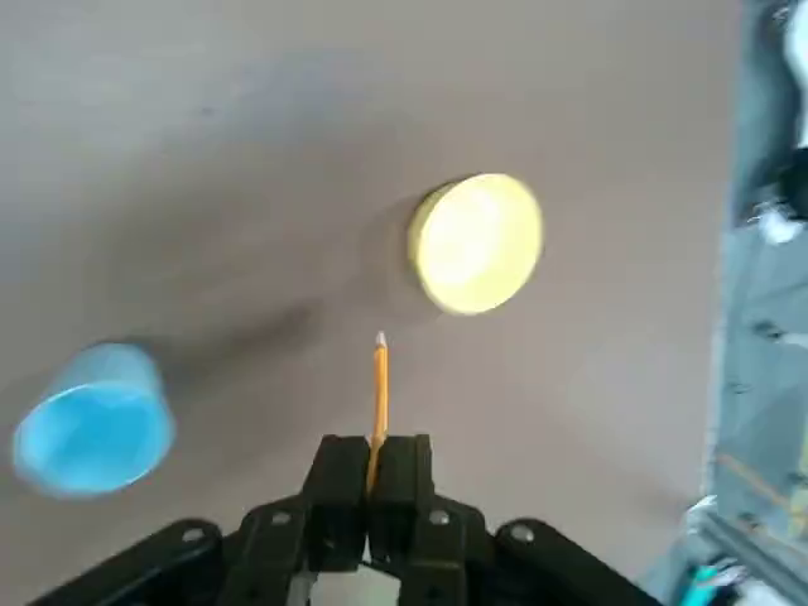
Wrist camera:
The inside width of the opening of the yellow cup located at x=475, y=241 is 0.11 m.
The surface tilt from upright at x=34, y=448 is 10°.
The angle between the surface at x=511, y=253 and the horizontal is 60°.
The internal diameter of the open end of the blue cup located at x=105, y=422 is 0.07 m.
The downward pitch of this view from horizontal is 58°.
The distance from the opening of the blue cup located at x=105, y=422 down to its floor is 0.07 m.
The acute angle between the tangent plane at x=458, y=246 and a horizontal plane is 2°.
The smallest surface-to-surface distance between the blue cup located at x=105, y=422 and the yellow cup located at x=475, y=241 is 0.20 m.
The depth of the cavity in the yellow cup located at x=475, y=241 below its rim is 0.04 m.
